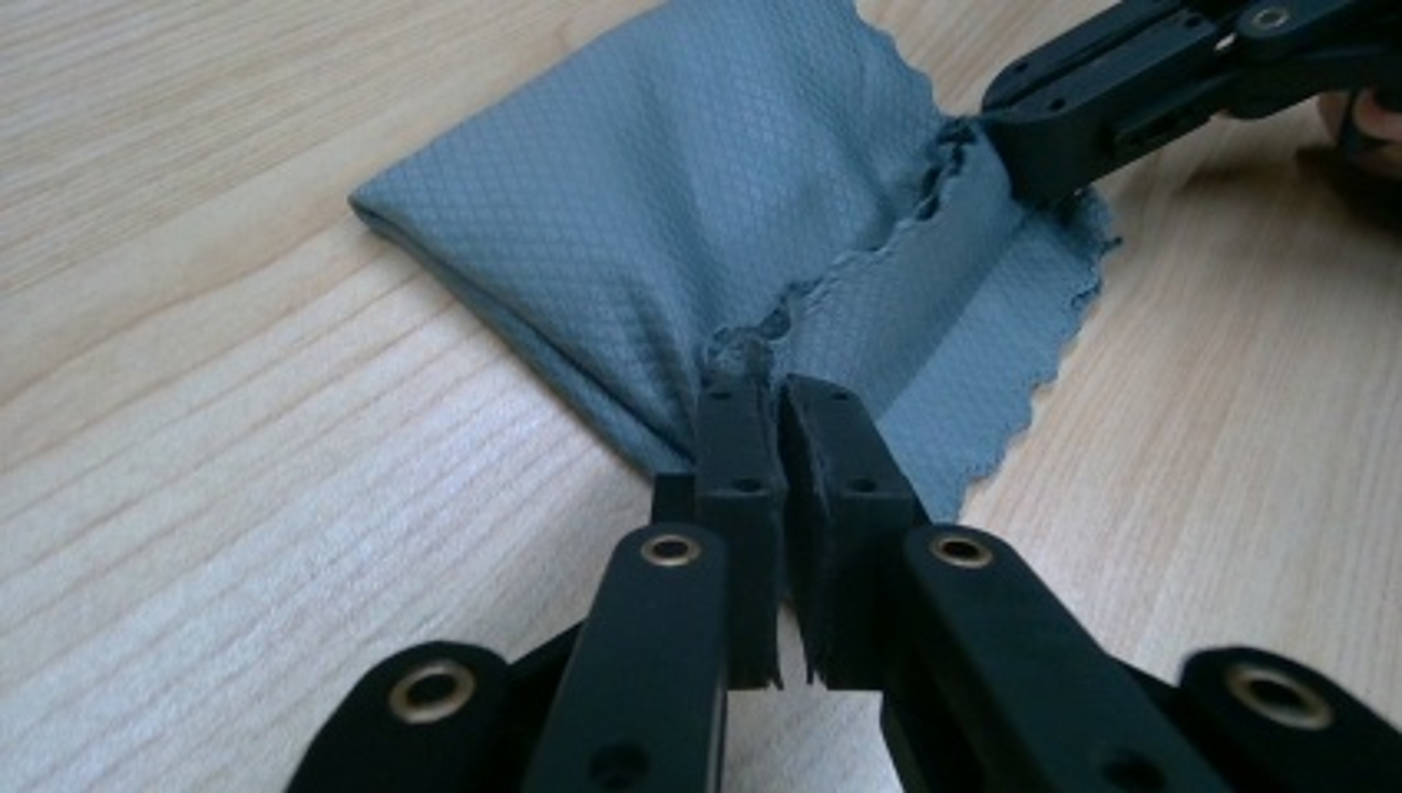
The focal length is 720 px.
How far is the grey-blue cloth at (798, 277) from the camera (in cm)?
13.0
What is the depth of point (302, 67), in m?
0.154
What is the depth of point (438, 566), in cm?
10.6
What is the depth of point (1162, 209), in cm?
18.3
